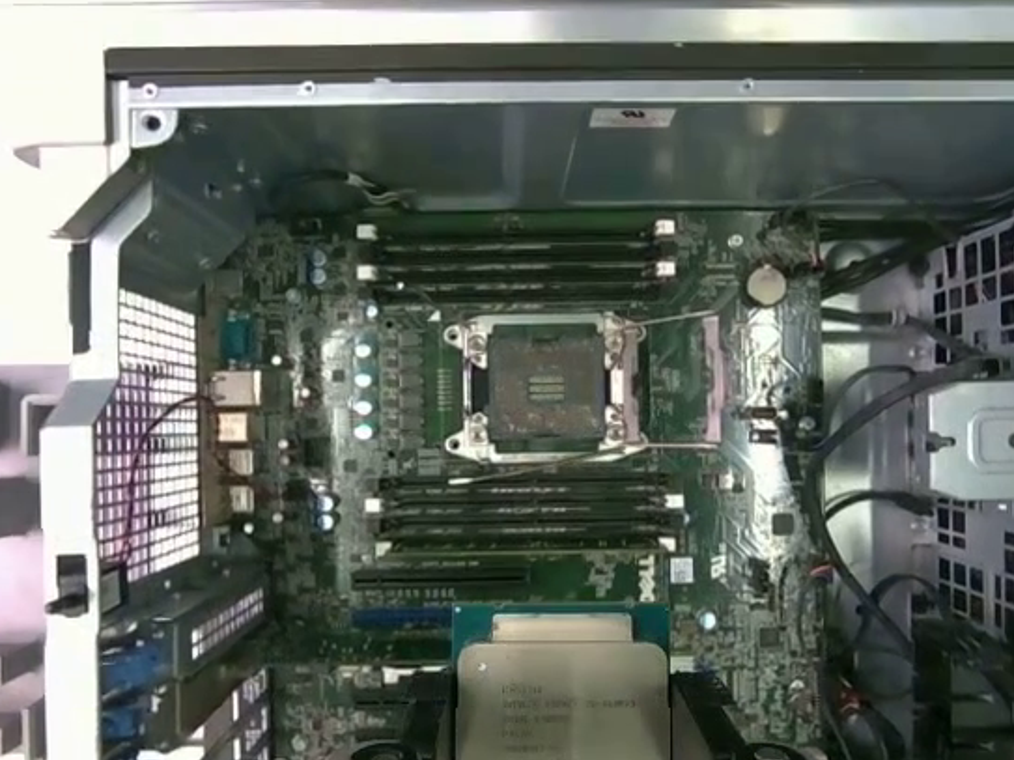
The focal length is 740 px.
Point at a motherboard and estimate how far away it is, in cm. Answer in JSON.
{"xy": [477, 408], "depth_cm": 37.9}
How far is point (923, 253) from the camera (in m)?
0.387
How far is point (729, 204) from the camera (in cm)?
37.8
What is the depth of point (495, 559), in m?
0.379
